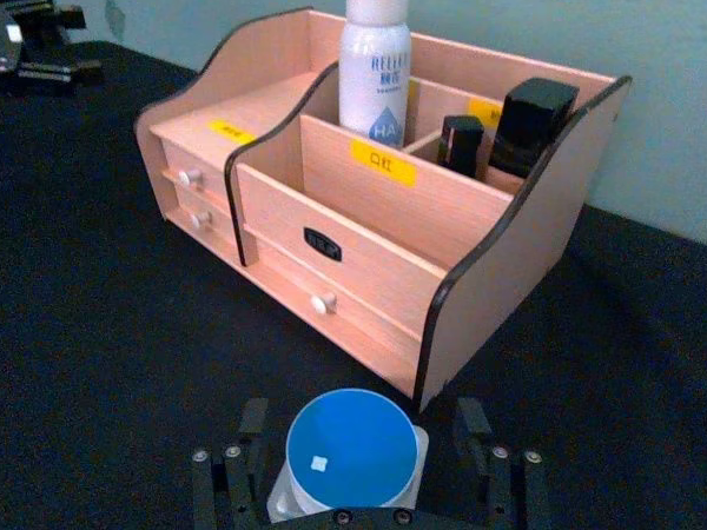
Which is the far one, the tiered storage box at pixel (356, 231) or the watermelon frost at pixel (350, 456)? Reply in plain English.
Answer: I'd go with the tiered storage box.
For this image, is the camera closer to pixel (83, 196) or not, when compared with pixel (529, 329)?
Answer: No.
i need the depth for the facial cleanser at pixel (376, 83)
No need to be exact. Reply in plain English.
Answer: Somewhere near 28 centimetres.
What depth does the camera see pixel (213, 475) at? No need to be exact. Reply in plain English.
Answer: 13 centimetres, roughly.
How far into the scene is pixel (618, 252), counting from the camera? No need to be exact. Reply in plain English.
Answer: 37 centimetres or so.
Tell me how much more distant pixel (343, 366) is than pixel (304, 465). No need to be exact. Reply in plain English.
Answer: Something like 10 centimetres.
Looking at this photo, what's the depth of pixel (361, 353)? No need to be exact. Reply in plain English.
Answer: Depth: 28 centimetres.
